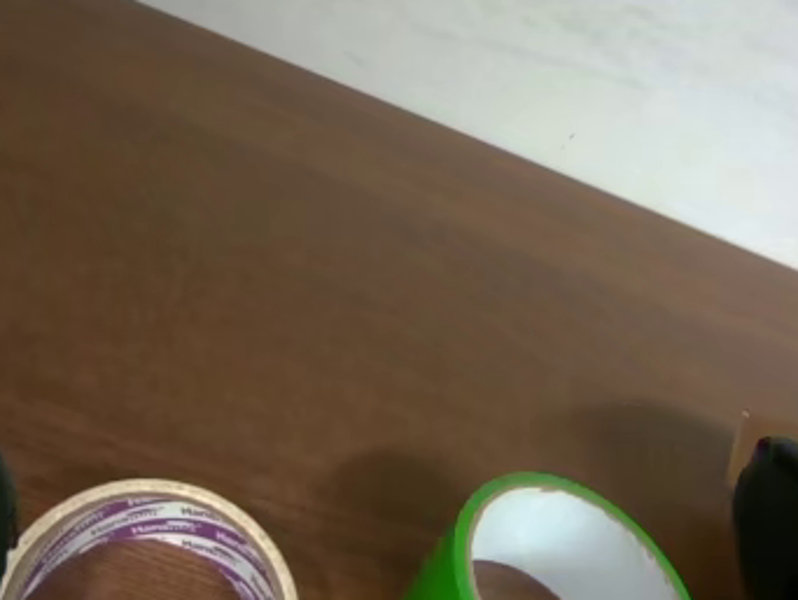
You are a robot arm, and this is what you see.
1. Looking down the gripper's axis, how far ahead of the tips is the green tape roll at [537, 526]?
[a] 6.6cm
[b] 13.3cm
b
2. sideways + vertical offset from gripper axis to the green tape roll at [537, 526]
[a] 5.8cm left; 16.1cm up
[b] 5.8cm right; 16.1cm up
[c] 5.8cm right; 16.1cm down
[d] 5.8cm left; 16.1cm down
c
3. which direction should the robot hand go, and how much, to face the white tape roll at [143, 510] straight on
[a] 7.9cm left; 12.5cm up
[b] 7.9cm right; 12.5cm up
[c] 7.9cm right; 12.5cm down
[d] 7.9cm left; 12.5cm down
d
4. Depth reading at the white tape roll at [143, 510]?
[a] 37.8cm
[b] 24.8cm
b
